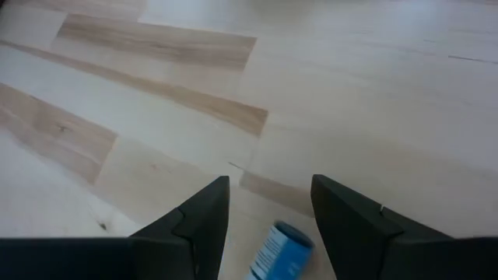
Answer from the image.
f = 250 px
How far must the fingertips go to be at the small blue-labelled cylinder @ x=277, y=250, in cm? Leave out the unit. 2.6
